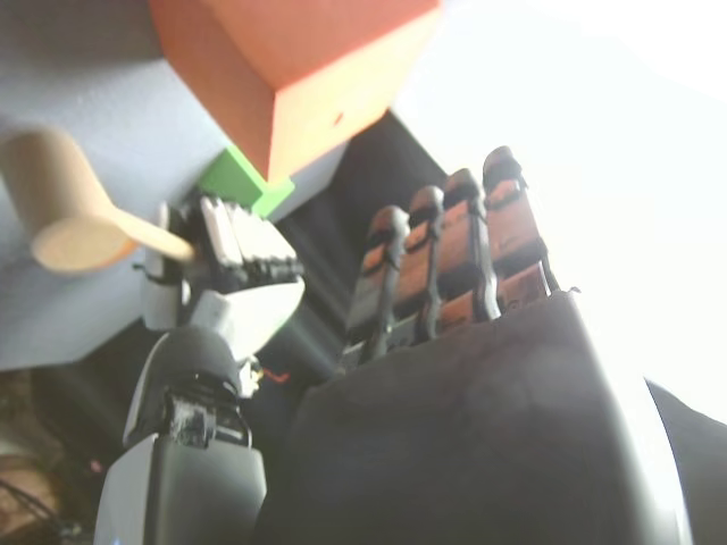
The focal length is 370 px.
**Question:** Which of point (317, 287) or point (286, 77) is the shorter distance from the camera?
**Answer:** point (286, 77)

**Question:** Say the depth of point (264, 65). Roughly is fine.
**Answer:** about 0.15 metres

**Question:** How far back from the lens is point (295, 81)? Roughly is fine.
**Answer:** about 0.16 metres

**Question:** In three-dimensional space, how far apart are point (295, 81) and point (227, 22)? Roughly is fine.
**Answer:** about 0.04 metres

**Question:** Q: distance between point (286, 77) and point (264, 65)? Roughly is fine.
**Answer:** about 0.01 metres

